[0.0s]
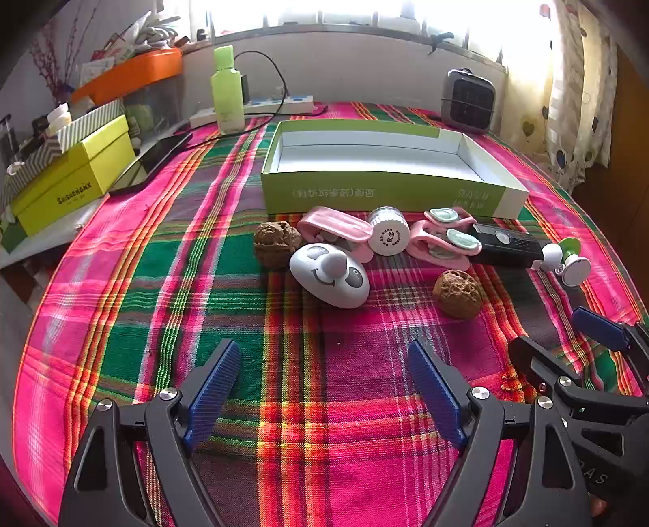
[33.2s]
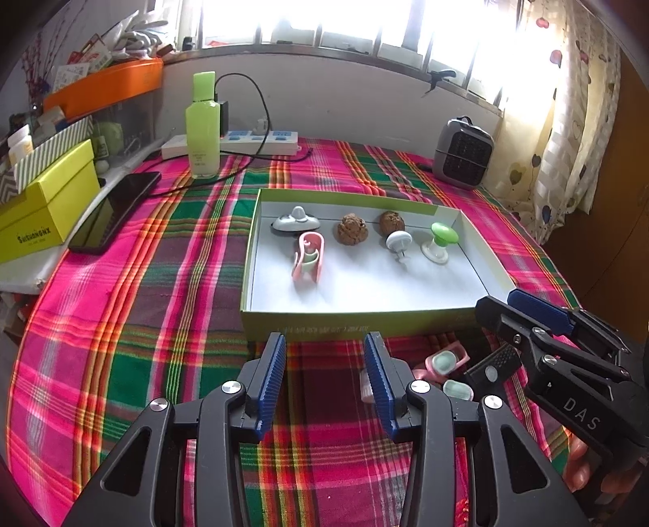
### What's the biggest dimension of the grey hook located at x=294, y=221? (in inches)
1.5

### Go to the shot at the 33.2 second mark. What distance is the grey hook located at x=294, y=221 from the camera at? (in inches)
8.6

